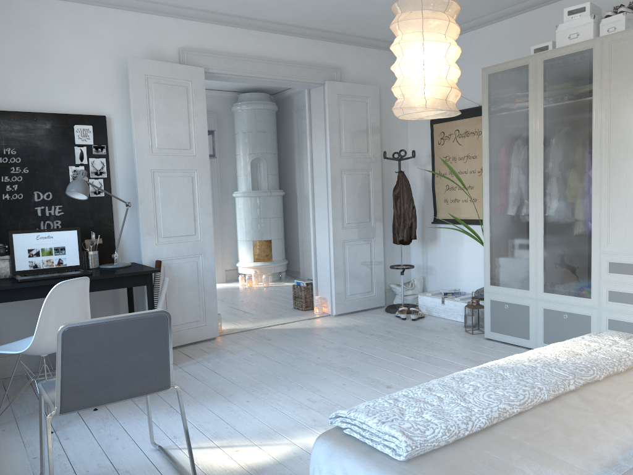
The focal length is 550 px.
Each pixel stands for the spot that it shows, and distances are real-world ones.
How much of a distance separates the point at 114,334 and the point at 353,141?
392cm

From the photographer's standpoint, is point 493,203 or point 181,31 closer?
point 181,31

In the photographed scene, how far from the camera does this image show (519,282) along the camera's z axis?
21.0 feet

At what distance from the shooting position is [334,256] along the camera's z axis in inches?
217

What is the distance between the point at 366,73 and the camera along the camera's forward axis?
5.73 metres

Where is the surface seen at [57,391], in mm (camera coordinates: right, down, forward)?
(-964, 536, 2037)

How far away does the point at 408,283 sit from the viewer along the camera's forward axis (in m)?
6.04

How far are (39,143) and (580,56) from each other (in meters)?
5.90

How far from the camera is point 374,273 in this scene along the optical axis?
19.1 ft

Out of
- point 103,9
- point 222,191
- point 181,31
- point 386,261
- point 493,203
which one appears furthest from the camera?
point 222,191

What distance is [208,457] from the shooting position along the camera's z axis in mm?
2611

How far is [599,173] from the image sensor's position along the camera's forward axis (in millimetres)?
3616

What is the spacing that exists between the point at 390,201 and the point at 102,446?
404 centimetres

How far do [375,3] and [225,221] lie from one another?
4.38 m

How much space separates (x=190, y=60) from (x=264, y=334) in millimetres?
2456

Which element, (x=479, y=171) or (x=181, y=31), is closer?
(x=181, y=31)

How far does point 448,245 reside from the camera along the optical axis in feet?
18.8

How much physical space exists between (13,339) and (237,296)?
3188 mm

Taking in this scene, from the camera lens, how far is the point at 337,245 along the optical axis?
553 centimetres

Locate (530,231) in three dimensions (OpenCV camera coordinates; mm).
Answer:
(1593, -119, 4077)

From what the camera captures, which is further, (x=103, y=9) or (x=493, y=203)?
(x=493, y=203)

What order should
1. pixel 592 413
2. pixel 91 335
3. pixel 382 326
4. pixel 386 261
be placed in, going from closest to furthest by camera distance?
1. pixel 592 413
2. pixel 91 335
3. pixel 382 326
4. pixel 386 261

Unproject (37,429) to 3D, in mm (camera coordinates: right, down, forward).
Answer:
(-1541, 1004, 3026)
